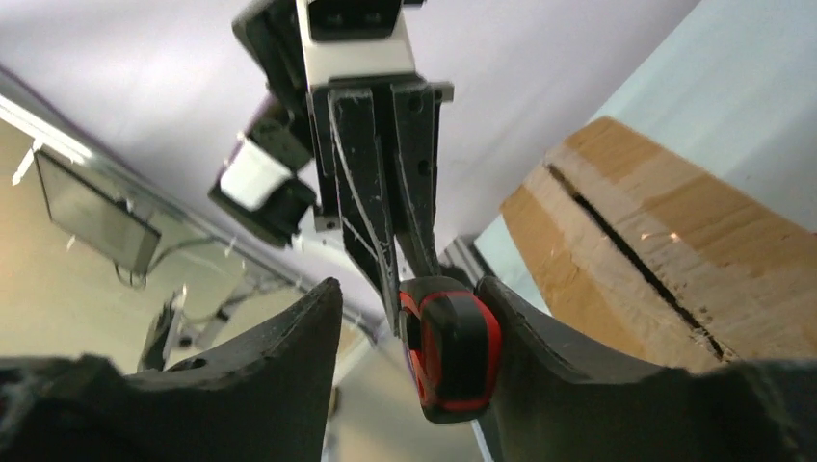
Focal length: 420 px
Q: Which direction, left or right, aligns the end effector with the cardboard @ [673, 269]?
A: Right.
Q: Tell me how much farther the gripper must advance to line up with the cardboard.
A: 0.047 meters.
